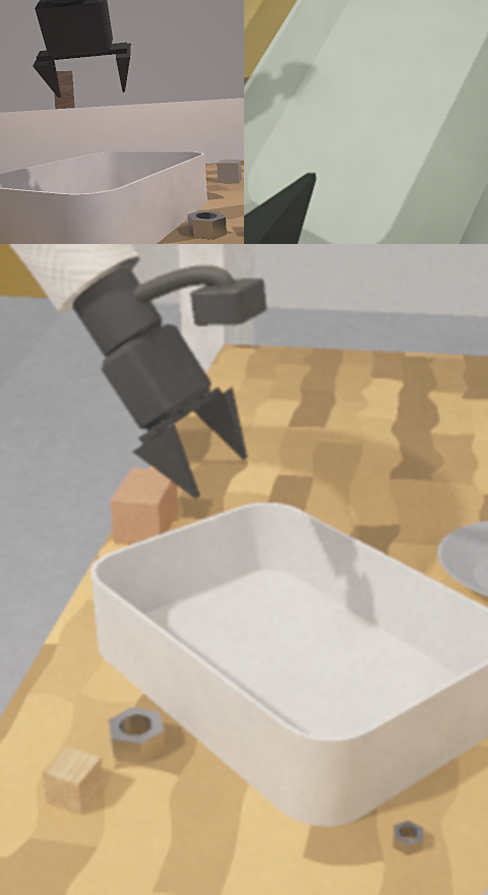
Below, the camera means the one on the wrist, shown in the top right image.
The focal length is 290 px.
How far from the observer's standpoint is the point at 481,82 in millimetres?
282

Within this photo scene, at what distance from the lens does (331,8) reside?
0.289 metres

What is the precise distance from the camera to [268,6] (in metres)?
0.328

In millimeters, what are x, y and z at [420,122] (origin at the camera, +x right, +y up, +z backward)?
(56, 0, -286)

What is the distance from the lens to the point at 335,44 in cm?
30.9

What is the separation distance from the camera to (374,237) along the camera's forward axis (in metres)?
0.279

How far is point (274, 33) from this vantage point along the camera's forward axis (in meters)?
0.323

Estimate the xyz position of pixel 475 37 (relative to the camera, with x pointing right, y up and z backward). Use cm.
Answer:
(11.6, 9.0, -28.9)

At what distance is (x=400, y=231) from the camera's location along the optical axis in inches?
10.85

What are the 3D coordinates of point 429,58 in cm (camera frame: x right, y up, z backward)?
(6.6, 6.6, -29.3)

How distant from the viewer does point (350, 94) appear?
11.81 inches

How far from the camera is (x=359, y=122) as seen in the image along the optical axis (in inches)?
11.61
